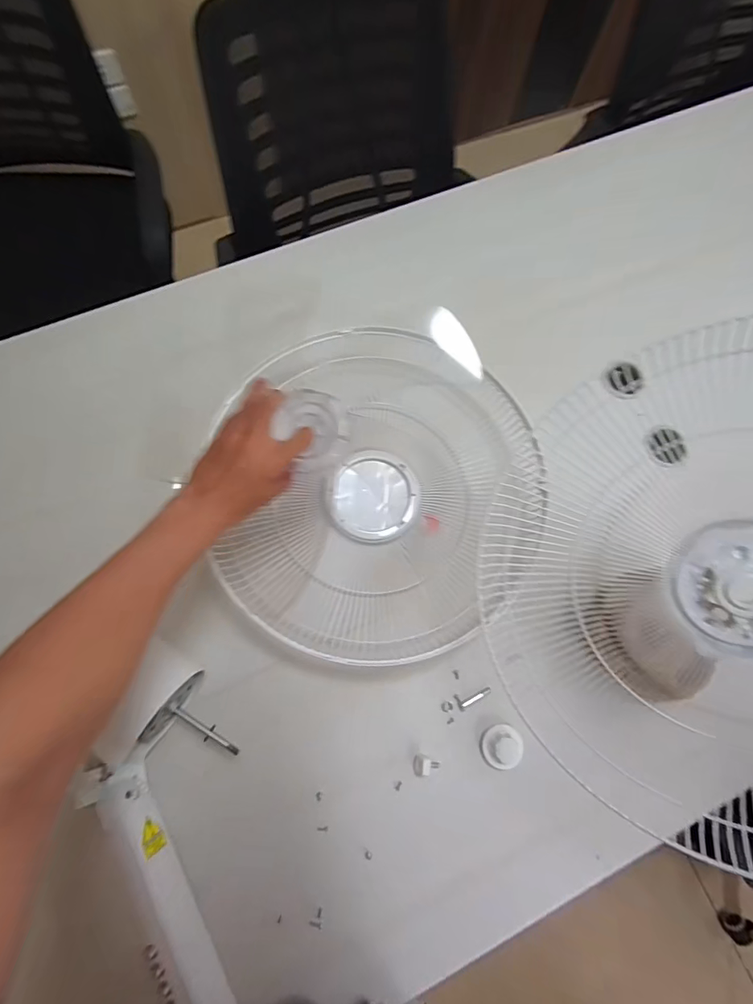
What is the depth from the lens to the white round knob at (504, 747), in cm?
58.7
